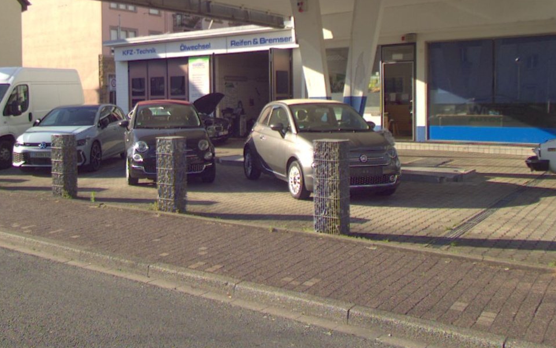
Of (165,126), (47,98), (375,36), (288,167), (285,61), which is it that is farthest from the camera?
(285,61)

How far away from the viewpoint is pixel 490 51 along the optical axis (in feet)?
53.8

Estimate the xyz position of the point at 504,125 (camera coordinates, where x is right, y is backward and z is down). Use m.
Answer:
(5.87, -16.46, -1.29)

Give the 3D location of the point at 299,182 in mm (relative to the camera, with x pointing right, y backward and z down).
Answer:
(296, -9138, 116)

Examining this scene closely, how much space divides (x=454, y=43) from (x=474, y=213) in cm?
1000

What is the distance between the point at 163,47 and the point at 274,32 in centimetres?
510

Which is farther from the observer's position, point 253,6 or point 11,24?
point 11,24

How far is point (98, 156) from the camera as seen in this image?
484 inches

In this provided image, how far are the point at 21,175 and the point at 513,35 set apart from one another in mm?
12804

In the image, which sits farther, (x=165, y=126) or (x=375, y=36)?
(x=375, y=36)

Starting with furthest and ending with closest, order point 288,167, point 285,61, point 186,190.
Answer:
point 285,61 > point 288,167 > point 186,190

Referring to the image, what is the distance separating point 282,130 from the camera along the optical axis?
9.52 m

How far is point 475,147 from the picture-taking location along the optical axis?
1620cm

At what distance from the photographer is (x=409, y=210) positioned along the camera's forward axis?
812cm

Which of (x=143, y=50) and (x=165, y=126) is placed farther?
(x=143, y=50)

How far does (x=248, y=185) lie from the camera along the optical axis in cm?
1048

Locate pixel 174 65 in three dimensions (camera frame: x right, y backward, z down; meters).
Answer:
(-4.12, -22.68, -4.19)

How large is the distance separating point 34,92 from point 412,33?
10.7 m

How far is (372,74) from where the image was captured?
40.1 feet

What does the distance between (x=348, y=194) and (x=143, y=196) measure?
4.08 meters

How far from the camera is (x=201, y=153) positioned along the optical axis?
10.1m

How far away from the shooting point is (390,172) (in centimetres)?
889

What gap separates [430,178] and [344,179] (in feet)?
16.6
